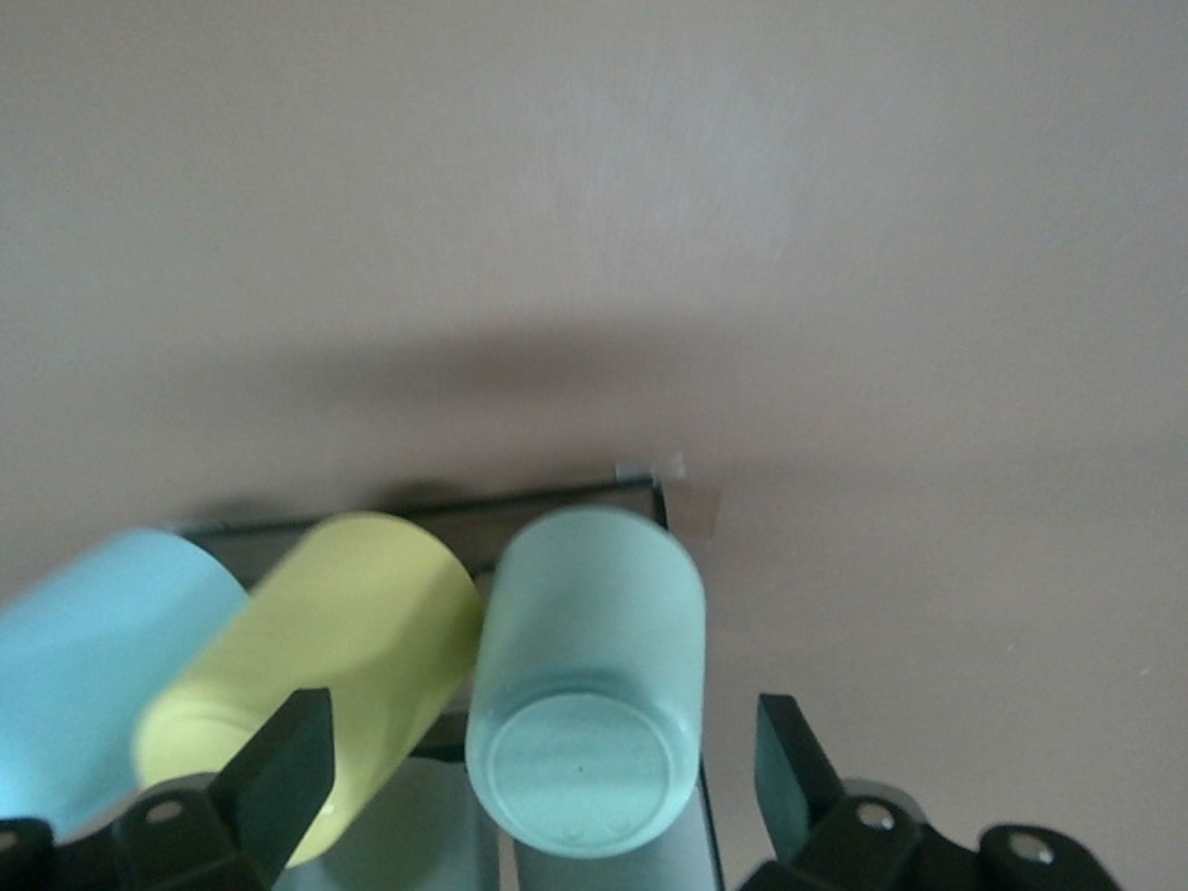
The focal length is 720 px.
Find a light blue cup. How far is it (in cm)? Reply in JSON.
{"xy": [583, 734], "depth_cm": 16.5}
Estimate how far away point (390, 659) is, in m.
0.191
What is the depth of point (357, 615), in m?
0.193
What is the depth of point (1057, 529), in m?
0.327
